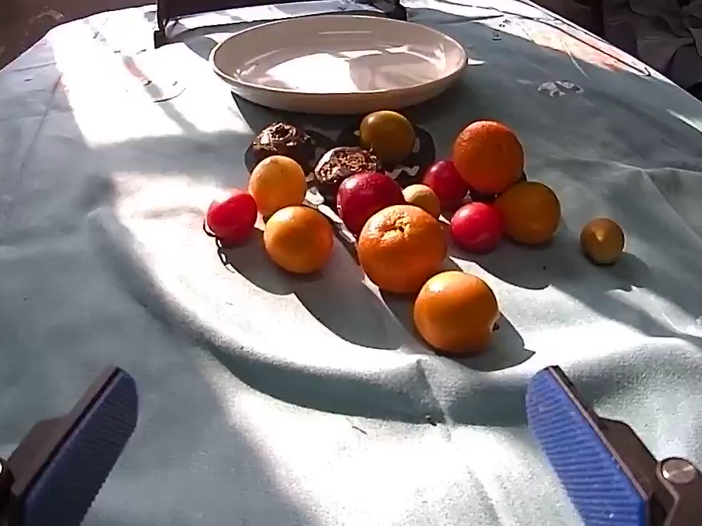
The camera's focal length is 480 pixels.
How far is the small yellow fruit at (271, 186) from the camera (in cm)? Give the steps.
Physical size ~ 3.4 cm
Edges: (252, 195), (303, 172)
Apparent size = sqrt((303 - 252)**2 + (195 - 172)**2) = 56 px
Distance = focal length * physical size / apparent size = 480 * 3.4 / 56 = 29.1 cm
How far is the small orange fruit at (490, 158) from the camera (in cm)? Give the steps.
Physical size ~ 4.5 cm
Edges: (467, 125), (509, 185)
Apparent size = sqrt((509 - 467)**2 + (185 - 125)**2) = 73 px
Distance = focal length * physical size / apparent size = 480 * 4.5 / 73 = 29.6 cm
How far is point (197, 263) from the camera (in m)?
0.274
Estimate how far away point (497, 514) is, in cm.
14.4
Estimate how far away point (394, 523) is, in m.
0.145
